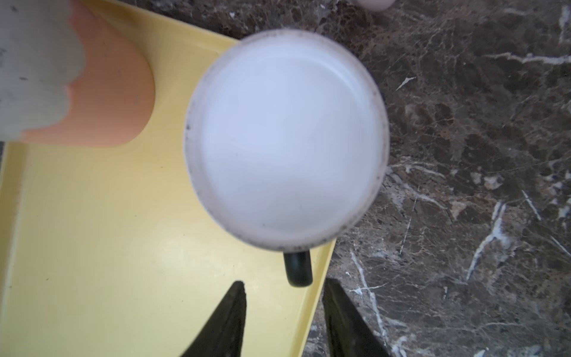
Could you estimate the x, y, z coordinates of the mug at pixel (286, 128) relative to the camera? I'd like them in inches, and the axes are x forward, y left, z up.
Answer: (2.6, 0.0, 0.6)
